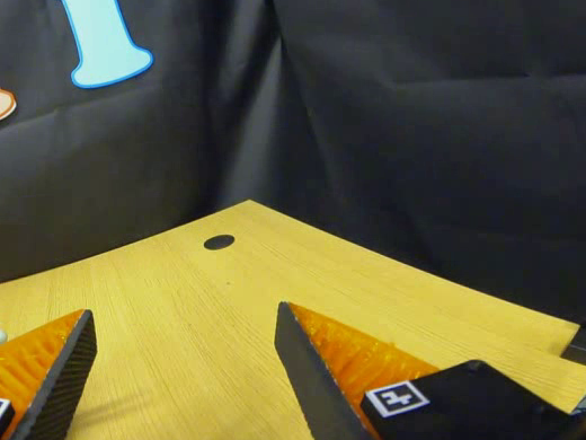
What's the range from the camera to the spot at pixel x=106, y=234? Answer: 0.648m
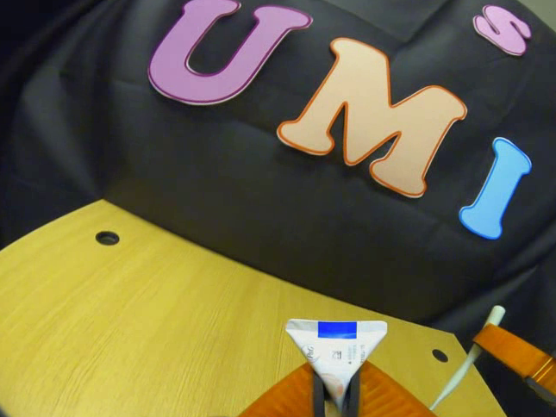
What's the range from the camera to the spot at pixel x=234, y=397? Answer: 0.302m
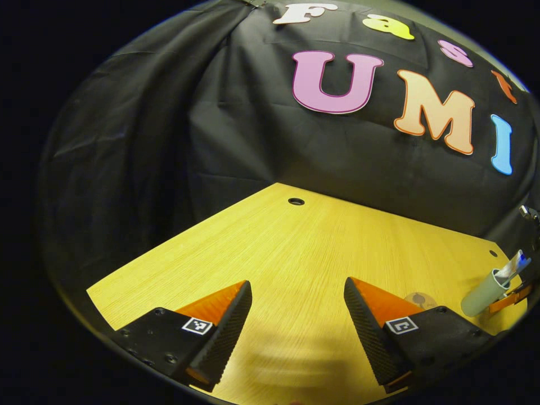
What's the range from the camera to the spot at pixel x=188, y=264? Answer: 0.291m
